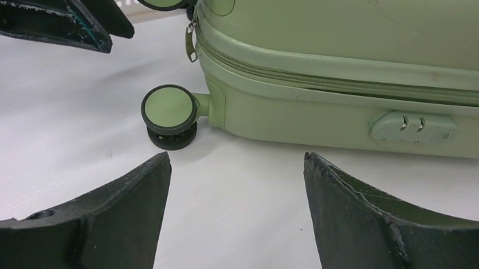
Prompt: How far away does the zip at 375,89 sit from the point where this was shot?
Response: I'd estimate 9.7 in.

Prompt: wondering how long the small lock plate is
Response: Approximately 3.1 in.

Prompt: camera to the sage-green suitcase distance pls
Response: 8.9 in from the camera.

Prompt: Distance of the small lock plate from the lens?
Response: I'd estimate 10.7 in.

